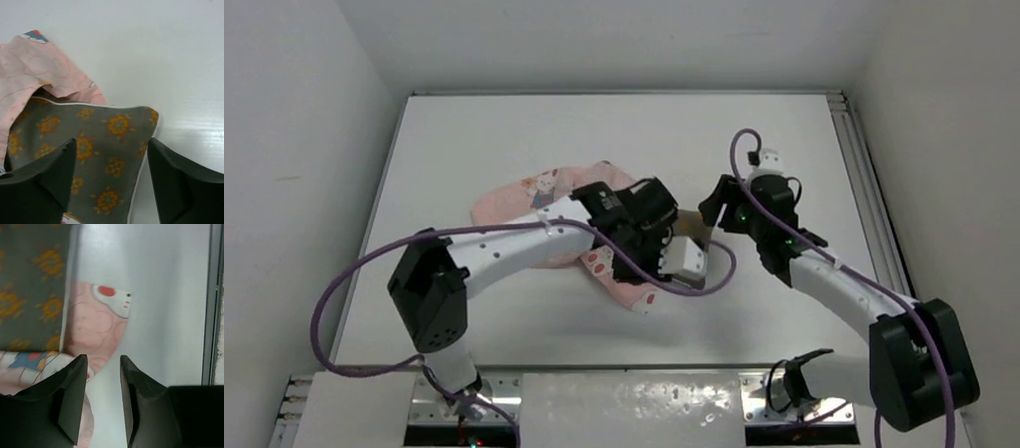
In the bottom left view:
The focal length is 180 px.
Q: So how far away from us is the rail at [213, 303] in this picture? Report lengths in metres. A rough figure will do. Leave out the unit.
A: 0.25
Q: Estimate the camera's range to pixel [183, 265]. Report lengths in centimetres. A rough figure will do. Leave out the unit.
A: 23
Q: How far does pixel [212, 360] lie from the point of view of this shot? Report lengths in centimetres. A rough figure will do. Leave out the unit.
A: 28
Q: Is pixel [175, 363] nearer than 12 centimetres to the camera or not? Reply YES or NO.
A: NO
